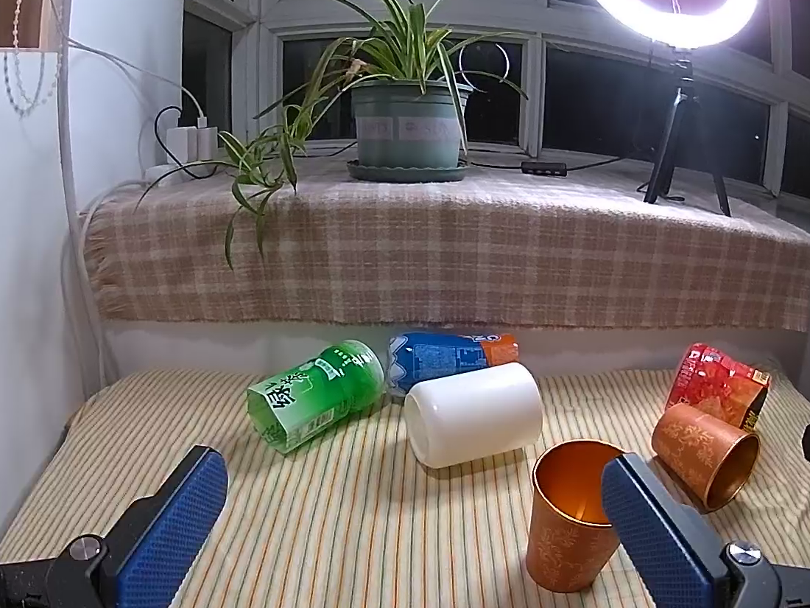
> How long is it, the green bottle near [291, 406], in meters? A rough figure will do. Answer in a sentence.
The actual length of the green bottle near [291, 406] is close to 0.13 meters.
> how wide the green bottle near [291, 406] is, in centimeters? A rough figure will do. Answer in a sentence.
The green bottle near [291, 406] is approximately 6 centimeters in width.
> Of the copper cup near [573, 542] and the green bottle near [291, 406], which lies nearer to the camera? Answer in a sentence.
Of the green bottle near [291, 406] and the copper cup near [573, 542], the one nearer the lens is the copper cup.
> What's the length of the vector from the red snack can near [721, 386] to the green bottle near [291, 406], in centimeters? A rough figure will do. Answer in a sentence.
The Euclidean distance from the red snack can near [721, 386] to the green bottle near [291, 406] measures 39 centimeters.
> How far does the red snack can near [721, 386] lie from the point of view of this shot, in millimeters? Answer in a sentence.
The red snack can near [721, 386] has a depth from the camera of 347 millimeters.
